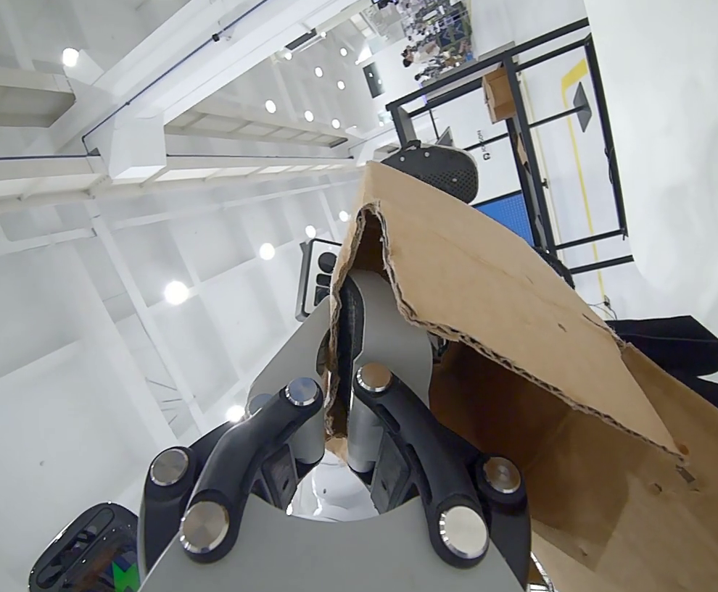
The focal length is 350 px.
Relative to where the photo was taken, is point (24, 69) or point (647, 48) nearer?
point (647, 48)

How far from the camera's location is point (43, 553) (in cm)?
38.4

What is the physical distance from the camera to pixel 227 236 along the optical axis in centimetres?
409.6

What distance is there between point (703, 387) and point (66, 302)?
11.883 ft

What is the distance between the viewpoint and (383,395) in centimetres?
8.6

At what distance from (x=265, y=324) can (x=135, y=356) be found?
1.58m

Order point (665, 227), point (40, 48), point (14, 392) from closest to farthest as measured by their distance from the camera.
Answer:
point (665, 227) → point (14, 392) → point (40, 48)

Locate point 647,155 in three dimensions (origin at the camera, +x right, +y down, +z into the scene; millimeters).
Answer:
(333, -163, 388)

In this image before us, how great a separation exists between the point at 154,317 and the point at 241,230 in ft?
5.12

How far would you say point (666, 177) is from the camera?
361 mm

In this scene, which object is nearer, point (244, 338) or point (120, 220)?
point (120, 220)

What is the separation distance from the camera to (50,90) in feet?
7.97

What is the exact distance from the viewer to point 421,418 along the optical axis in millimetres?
82

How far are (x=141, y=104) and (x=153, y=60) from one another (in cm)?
35.1

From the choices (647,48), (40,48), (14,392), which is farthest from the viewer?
(40,48)

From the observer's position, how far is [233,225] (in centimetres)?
419.6

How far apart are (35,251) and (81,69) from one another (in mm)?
1541

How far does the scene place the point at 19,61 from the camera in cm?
244.7

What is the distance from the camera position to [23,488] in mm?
2220

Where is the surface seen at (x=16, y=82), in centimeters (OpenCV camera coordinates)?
(-245.2, -152.8, 222.0)

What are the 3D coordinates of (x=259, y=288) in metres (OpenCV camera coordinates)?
(-1.322, -0.088, 4.386)

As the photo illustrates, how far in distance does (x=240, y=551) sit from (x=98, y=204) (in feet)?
12.23

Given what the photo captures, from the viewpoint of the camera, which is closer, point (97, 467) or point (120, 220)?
point (97, 467)
